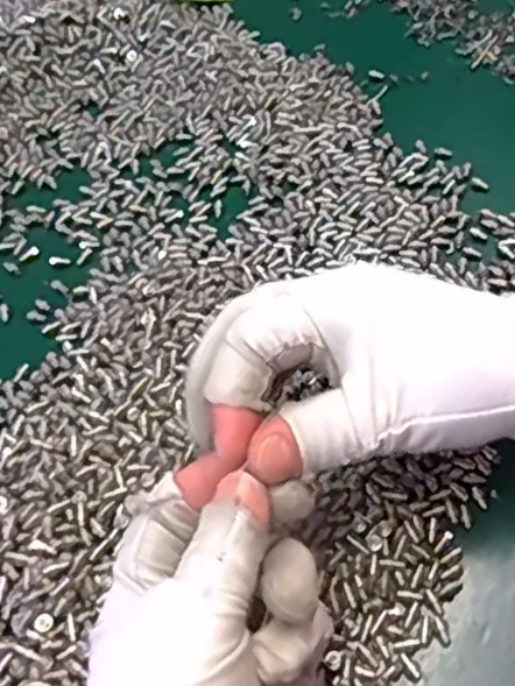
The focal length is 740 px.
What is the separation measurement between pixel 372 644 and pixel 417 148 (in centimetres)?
26.6

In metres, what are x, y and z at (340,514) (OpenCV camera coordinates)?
(0.034, 0.069, 0.303)

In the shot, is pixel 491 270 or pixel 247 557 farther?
pixel 491 270

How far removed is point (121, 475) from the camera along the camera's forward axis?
323 mm

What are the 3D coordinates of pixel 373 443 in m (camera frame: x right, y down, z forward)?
(0.038, 0.032, 0.239)

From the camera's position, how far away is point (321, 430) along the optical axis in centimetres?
23.8

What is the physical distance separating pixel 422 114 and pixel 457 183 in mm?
58

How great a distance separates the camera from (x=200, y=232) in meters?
0.399

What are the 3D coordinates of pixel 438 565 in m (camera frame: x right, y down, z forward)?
(0.070, 0.086, 0.286)

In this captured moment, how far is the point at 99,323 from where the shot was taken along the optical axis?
0.372 metres

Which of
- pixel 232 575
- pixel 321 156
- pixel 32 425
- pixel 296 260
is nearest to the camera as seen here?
pixel 232 575

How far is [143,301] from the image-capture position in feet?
1.228

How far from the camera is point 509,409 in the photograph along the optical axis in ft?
0.786

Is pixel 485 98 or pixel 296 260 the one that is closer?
pixel 296 260

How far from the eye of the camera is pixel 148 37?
1.587ft

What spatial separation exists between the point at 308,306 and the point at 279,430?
0.042m

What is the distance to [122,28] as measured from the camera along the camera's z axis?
487 mm

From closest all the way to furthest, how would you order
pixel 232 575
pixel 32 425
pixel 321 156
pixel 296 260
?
pixel 232 575, pixel 32 425, pixel 296 260, pixel 321 156

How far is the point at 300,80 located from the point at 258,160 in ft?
0.229

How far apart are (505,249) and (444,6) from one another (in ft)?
0.716

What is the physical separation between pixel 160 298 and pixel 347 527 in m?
0.148

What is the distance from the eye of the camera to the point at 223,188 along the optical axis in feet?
1.368

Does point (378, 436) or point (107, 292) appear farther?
point (107, 292)
